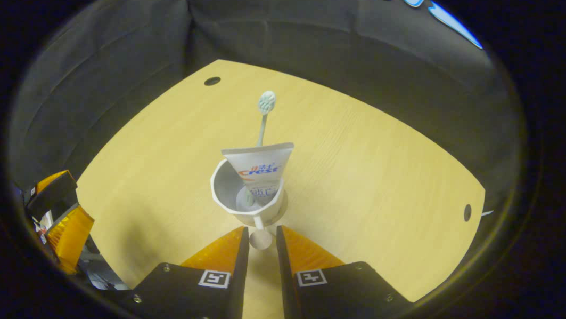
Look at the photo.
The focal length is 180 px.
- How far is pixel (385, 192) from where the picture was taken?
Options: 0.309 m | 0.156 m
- 0.309 m
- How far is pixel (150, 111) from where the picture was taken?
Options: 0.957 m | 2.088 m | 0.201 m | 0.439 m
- 0.439 m
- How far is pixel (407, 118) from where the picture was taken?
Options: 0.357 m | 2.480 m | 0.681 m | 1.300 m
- 0.357 m
